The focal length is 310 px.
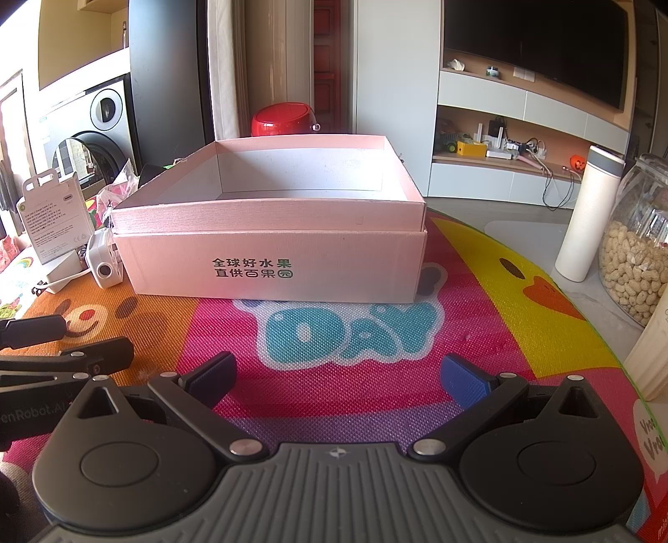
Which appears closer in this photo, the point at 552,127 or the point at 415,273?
the point at 415,273

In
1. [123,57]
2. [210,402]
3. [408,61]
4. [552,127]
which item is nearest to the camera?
[210,402]

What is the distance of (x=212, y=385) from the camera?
0.103m

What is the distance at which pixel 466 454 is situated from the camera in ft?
0.168

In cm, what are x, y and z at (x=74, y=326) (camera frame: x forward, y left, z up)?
(16.8, 19.6, -3.3)

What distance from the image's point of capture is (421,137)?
59.94 inches

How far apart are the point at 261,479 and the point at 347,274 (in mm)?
141

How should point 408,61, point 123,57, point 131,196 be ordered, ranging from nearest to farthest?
1. point 131,196
2. point 123,57
3. point 408,61

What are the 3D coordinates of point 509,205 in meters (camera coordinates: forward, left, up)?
(1.755, -1.109, 0.496)

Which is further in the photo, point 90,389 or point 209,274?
point 209,274

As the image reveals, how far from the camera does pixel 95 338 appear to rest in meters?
0.161

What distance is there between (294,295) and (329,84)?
1760 millimetres

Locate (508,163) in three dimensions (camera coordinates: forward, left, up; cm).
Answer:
(168.0, -109.5, 76.0)

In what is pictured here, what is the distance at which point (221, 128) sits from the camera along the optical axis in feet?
3.376

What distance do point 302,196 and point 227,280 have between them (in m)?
0.177

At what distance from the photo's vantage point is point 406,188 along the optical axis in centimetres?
19.8

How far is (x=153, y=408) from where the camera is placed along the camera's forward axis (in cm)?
7.3

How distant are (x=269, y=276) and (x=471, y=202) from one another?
1.842m

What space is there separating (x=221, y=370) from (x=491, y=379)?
0.098 m

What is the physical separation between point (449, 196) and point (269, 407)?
6.033 feet

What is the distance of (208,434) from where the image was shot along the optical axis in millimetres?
58

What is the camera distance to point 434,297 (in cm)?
19.9

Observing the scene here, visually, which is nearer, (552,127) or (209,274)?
(209,274)
